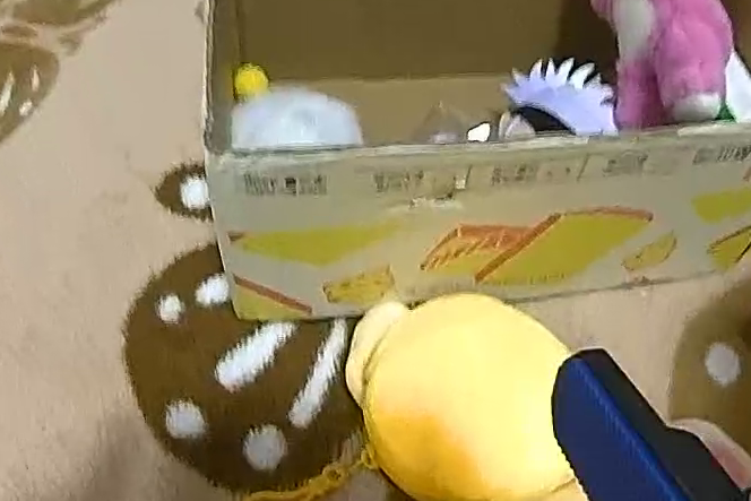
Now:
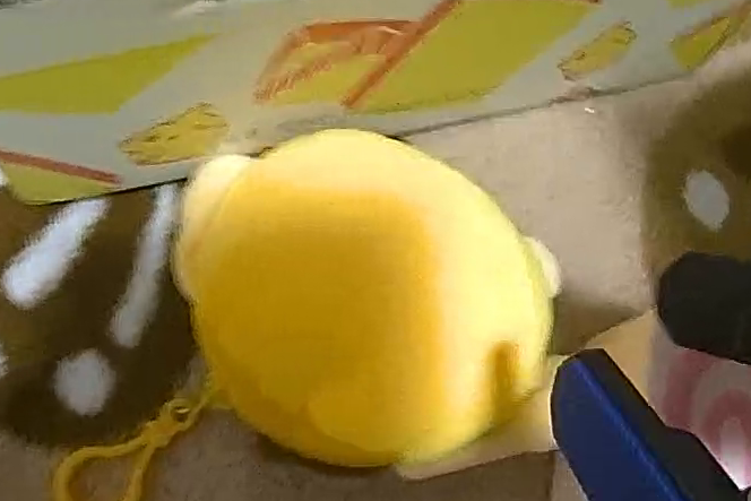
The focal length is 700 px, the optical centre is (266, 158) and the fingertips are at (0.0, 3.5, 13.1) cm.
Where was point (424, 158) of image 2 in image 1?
[527, 320]
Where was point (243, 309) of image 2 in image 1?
[393, 410]
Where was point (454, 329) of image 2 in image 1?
[532, 431]
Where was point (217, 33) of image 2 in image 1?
[407, 224]
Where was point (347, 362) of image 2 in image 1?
[460, 451]
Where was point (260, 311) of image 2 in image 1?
[405, 412]
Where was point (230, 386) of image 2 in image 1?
[380, 453]
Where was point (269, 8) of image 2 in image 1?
[443, 213]
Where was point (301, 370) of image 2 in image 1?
[429, 453]
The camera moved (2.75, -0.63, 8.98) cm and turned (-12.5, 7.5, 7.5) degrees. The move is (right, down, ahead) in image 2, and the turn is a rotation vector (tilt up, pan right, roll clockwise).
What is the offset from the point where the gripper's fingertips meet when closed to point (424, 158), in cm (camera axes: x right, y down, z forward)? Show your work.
Match in image 1: (527, 320)
Lens distortion: too large to triangulate
Depth: about 16.7 cm
Right of the camera = (x - centre x) * depth / focal length = (424 - 266) * 16.7 / 700 = 3.8 cm
Down from the camera = (y - centre y) * depth / focal length = (158 - 158) * 16.7 / 700 = 0.0 cm
Offset = (right, down, depth) - fingertips = (3.8, 0.0, 16.7) - (0.0, 3.5, 13.1) = (3.8, -3.5, 3.6) cm
Between the fingers? no
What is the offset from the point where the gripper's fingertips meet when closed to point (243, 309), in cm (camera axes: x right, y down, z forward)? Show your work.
Match in image 1: (393, 410)
Lens distortion: too large to triangulate
Depth: about 16.0 cm
Right of the camera = (x - centre x) * depth / focal length = (243 - 266) * 16.0 / 700 = -0.5 cm
Down from the camera = (y - centre y) * depth / focal length = (309 - 158) * 16.0 / 700 = 3.5 cm
Offset = (right, down, depth) - fingertips = (-0.5, 3.5, 16.0) - (0.0, 3.5, 13.1) = (-0.5, 0.0, 2.9) cm
Between the fingers? no
